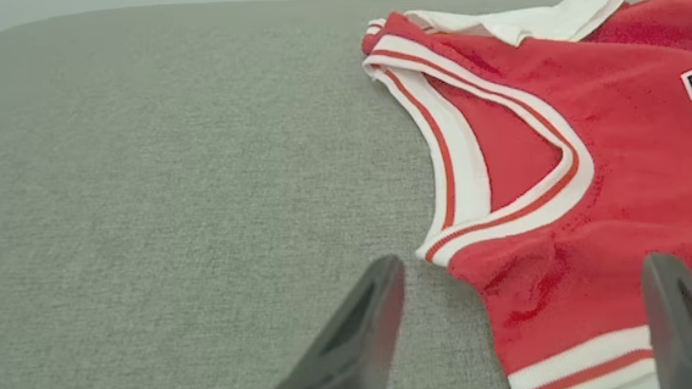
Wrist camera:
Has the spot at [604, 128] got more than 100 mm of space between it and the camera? yes
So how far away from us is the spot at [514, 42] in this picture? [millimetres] About 295 mm from the camera.
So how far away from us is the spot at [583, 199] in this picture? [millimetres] Close to 217 mm.
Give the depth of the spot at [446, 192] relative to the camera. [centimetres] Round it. 24 cm or so.
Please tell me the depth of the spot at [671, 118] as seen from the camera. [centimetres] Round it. Approximately 24 cm.
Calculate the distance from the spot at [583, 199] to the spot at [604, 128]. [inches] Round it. roughly 2 in
